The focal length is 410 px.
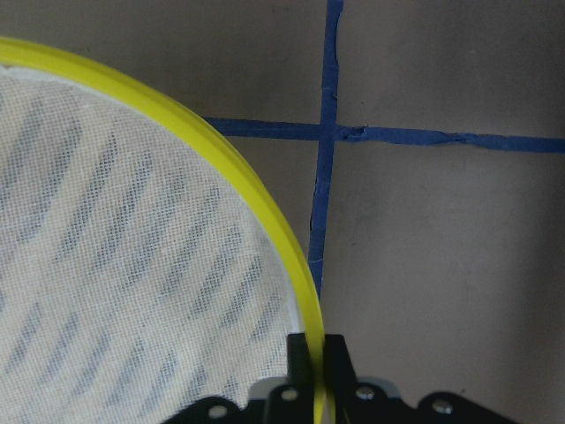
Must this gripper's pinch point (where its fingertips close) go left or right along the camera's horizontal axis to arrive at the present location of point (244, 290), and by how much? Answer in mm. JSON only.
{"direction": "left", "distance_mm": 28}

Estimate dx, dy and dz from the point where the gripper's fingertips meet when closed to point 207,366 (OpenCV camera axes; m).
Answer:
(-0.045, 0.008, 0.015)

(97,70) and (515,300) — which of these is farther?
(515,300)

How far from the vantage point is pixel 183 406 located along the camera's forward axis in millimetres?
180

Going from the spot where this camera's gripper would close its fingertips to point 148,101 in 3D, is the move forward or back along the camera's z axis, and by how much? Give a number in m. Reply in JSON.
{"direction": "back", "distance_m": 0.037}

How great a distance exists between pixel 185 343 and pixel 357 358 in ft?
0.51

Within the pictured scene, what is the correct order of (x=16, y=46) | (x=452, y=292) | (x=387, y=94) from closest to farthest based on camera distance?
(x=16, y=46), (x=387, y=94), (x=452, y=292)

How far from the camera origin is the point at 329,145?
25.2 cm

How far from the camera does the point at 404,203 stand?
0.878 feet

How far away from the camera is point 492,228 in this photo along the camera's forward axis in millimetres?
280

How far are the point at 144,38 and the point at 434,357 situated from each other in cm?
28.4

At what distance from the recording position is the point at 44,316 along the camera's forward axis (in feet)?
0.55

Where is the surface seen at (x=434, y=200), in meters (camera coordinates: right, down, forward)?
(0.100, -0.008, 0.270)

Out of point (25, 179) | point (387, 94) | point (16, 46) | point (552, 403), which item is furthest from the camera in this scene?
point (552, 403)

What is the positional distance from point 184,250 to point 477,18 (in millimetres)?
220

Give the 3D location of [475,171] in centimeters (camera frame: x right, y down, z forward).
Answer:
(12.6, -2.7, 26.9)

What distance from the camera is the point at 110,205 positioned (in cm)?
15.9

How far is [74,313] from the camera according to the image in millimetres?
169

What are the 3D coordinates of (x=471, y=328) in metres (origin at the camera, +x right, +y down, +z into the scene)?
(0.136, 0.083, 0.297)

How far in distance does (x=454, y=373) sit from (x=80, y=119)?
0.30 meters

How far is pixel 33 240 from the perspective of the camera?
0.16 metres

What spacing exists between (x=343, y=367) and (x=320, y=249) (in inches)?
5.46

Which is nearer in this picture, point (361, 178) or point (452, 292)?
point (361, 178)

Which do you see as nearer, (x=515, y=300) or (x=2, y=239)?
(x=2, y=239)

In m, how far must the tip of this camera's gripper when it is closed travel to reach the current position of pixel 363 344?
0.14

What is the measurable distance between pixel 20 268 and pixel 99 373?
55 mm

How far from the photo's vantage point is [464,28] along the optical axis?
0.25 metres
